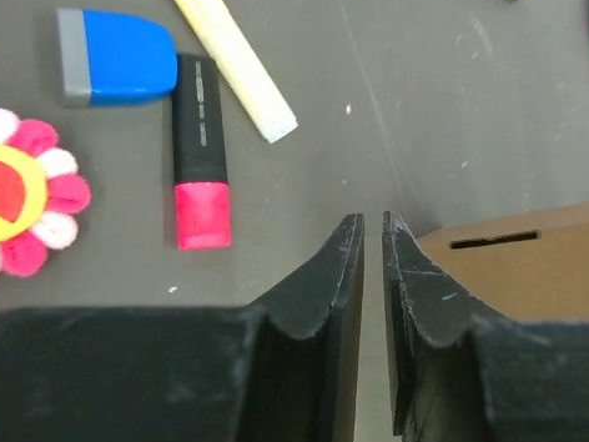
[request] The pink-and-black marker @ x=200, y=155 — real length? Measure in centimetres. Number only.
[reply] 10.5
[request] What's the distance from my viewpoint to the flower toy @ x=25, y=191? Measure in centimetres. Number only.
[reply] 20.0
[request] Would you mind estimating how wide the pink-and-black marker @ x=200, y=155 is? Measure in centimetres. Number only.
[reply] 2.5
